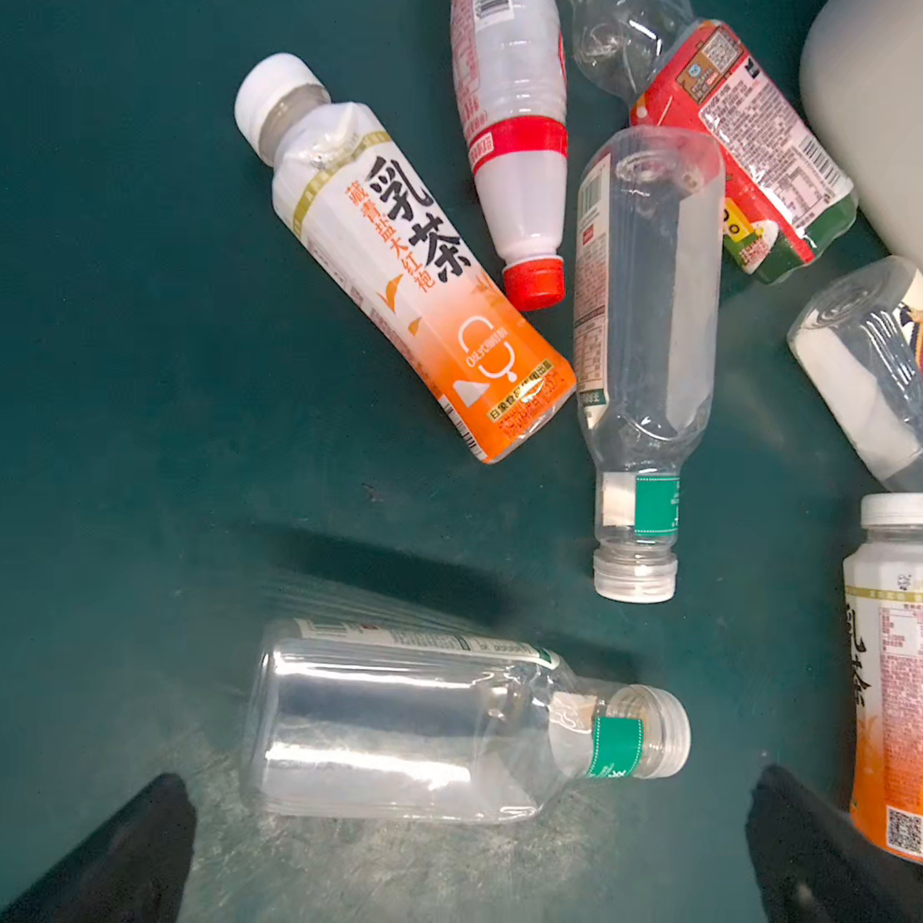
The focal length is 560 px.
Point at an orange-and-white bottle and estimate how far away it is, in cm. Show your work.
Pixel: (355, 204)
Opposite edges: (250, 72), (540, 426)
Size in pixels = √((540 − 250)² + (426 − 72)²) = 458 px
Actual size ≈ 18.6 cm
Depth = focal length × actual size / size in pixels = 560 × 18.6 / 458 = 22.7 cm
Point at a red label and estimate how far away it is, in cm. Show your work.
Pixel: (526, 131)
Opposite edges: (468, 149), (565, 131)
Size in pixels = √((565 − 468)² + (149 − 131)²) = 99 px
Actual size ≈ 4.7 cm
Depth = focal length × actual size / size in pixels = 560 × 4.7 / 99 = 26.6 cm
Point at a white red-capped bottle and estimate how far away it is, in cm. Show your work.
Pixel: (509, 76)
Opposite edges: (462, 120), (565, 109)
Size in pixels = √((565 − 462)² + (120 − 109)²) = 104 px
Actual size ≈ 4.8 cm
Depth = focal length × actual size / size in pixels = 560 × 4.8 / 104 = 25.8 cm
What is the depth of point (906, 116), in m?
0.305
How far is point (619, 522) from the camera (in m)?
0.272
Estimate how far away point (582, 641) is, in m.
0.300
